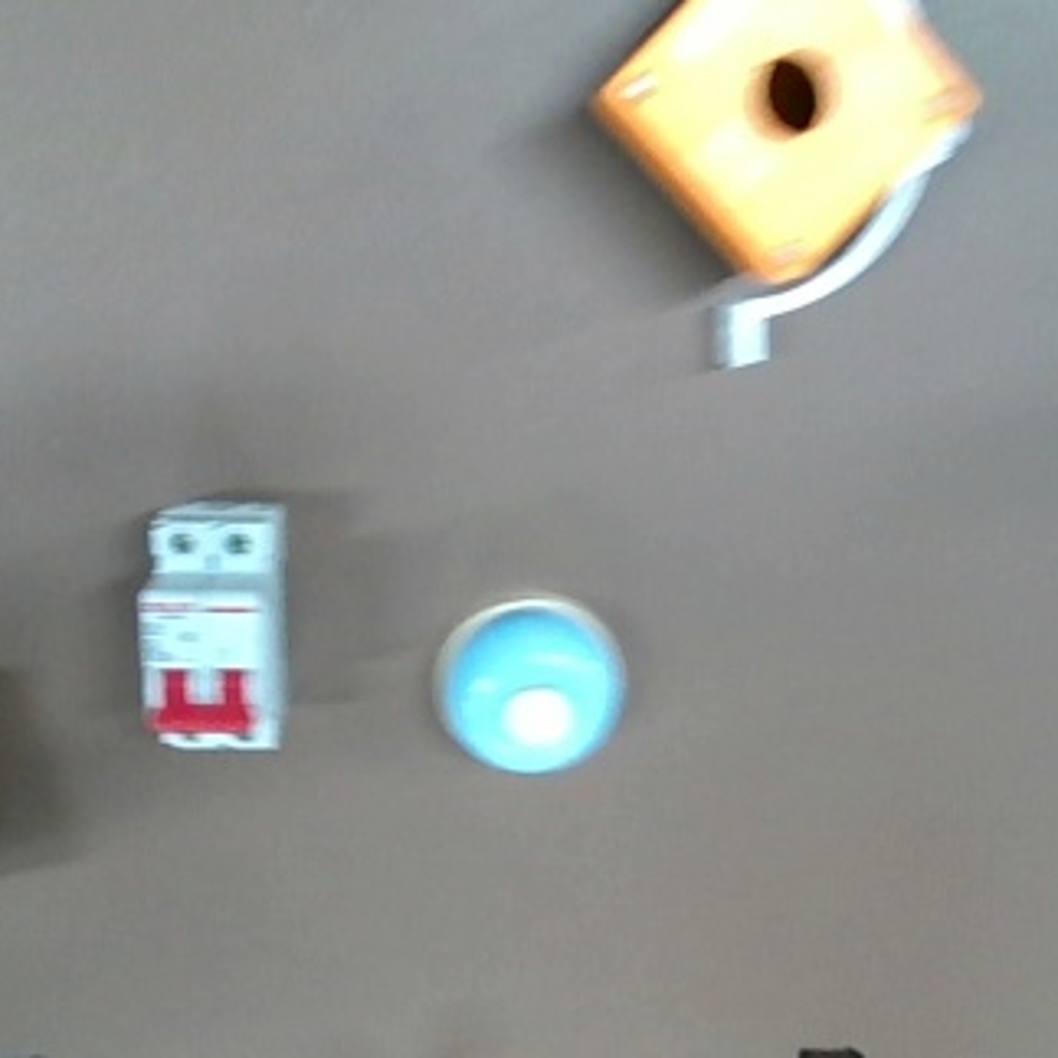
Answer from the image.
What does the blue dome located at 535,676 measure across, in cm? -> approx. 6.5 centimetres
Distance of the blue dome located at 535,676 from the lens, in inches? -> approx. 16.9 inches
